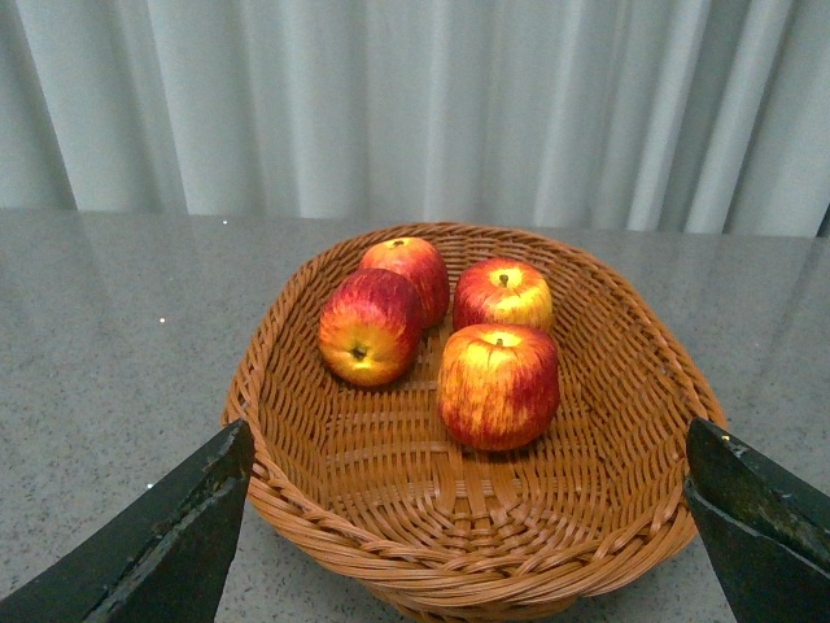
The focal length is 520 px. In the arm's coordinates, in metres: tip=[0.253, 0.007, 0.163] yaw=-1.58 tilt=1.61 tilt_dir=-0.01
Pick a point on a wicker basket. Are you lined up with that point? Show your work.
Wicker basket: at (428, 519)
Spot straight below the gripper: below the image
Gap right in the image ≈ 0.001 m
Gap up in the image ≈ 0.099 m
Image right, in the arm's axes = (cos(yaw), sin(yaw)) = (cos(-1.58), sin(-1.58)) = (-0.009, -1.000)
Image up, in the arm's axes = (-sin(yaw), cos(yaw)) = (1.000, -0.009)
Move = gap right × image right + gap up × image up = 0.001 × (-0.009, -1.000) + 0.099 × (1.000, -0.009) = (0.099, -0.002) m
Target = tip + move = (0.253, 0.007) + (0.099, -0.002) = (0.352, 0.005) m
Length of the move = √(0.099² + (-0.002)²) = 0.099 m
Lined up (within 0.02 m)? 0.099 ≥ 0.02, so no
